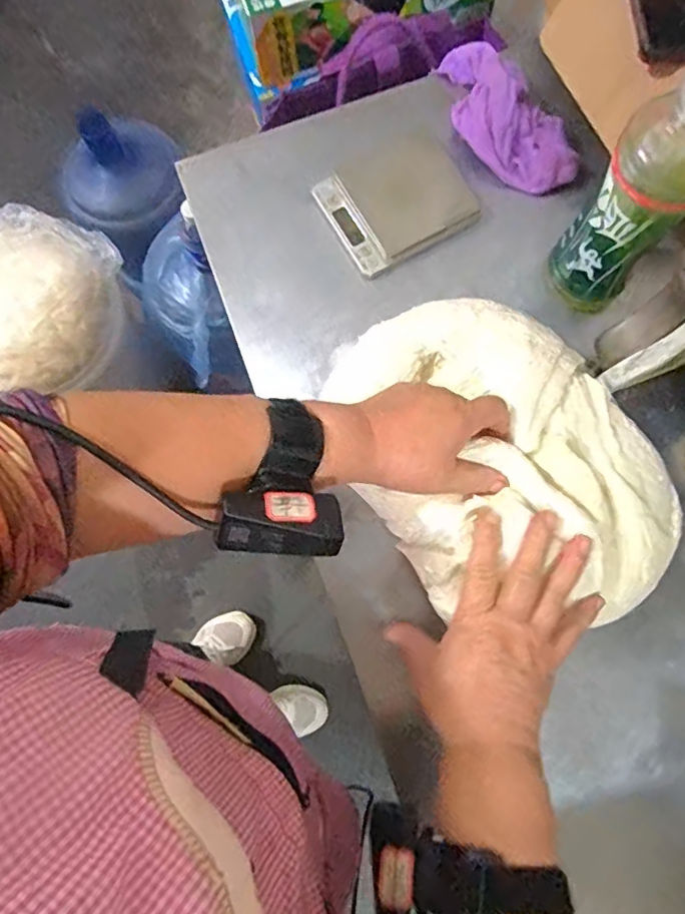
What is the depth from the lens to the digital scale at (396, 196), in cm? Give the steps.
Edge pixels: (335, 235), (458, 168)
True size across the view ≈ 12.9 cm
Size in the image = √((458 − 335)² + (235 − 168)²) = 140 px
Focal length ≈ 580 px
Distance = focal length × true size ÷ size in the image = 580 × 12.9 ÷ 140 = 53.4 cm
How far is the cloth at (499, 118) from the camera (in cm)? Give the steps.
Edge pixels: (448, 52), (560, 188)
True size across the view ≈ 16.3 cm
Size in the image = √((560 − 448)² + (188 − 52)²) = 176 px
Distance = focal length × true size ÷ size in the image = 580 × 16.3 ÷ 176 = 53.7 cm
